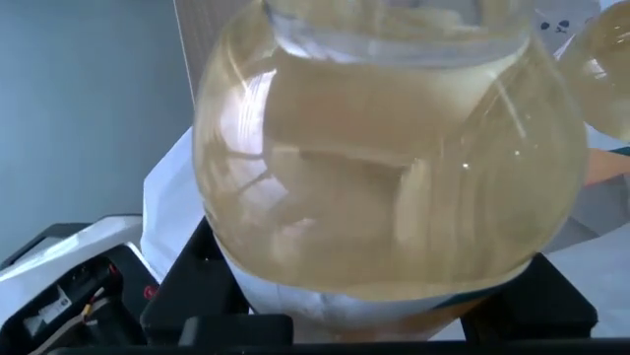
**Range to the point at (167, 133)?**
37.7 in, roughly.

